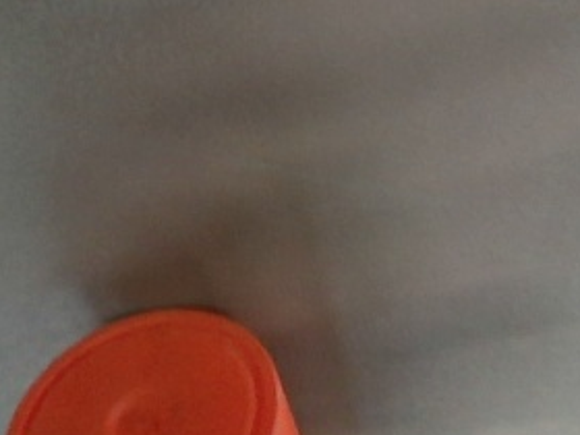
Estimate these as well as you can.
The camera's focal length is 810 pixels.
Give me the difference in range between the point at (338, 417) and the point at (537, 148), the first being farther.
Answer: 4.9 centimetres.
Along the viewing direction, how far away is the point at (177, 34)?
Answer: 10.8 centimetres.
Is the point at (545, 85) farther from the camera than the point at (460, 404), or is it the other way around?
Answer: The point at (460, 404).
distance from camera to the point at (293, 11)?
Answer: 10.6 centimetres.
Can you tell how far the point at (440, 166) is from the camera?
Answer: 12.4 centimetres.
